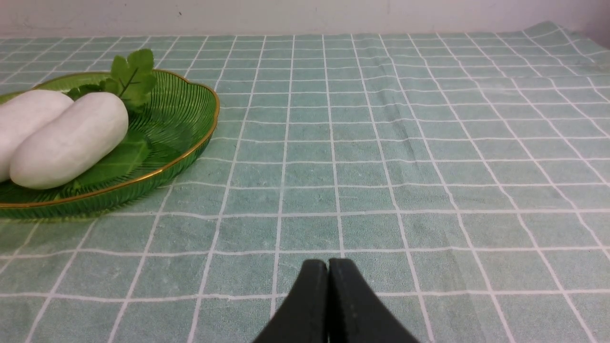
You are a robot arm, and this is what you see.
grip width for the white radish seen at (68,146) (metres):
0.05
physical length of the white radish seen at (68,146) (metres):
0.12
